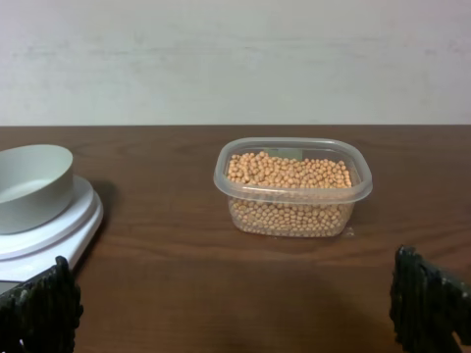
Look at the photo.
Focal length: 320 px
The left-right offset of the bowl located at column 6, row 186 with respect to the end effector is 26.0 cm left.
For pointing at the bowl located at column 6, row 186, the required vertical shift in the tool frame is down.
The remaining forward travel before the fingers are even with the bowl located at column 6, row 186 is 25.7 cm.
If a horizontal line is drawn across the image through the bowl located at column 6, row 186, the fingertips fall below it.
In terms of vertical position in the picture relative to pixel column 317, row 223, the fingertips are further down.
